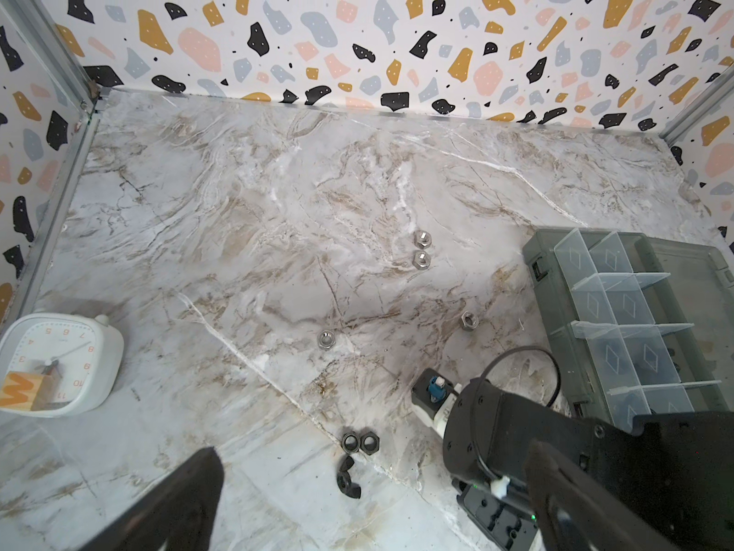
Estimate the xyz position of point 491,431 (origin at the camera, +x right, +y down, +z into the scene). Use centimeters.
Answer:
(6.7, 7.9, 16.1)

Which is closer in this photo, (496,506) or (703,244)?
(496,506)

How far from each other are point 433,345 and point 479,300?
0.328 ft

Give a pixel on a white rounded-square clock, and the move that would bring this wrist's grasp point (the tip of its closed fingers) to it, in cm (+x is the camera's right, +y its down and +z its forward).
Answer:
(53, 363), offset (-31.4, 2.6, 22.2)

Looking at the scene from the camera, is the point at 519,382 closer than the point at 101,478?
No

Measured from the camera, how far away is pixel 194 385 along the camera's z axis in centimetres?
35.4

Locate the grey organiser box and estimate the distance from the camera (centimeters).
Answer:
[608,304], 40.5 centimeters

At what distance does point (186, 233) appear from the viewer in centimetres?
43.6

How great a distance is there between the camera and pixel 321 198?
0.49m

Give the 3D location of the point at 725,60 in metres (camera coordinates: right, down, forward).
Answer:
(0.703, -0.392, 0.606)

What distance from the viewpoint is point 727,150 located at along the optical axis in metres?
0.64

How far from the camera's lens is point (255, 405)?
1.157ft

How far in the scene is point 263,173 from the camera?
1.632 feet

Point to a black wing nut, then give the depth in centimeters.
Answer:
(346, 481), 31.6 centimeters

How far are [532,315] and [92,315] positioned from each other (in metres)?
0.57

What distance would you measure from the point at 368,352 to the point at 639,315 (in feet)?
1.27

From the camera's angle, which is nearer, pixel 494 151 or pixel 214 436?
pixel 214 436

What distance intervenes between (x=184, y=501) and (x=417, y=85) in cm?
66.3

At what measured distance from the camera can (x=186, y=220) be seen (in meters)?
0.44

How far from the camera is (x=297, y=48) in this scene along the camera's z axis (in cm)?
52.7
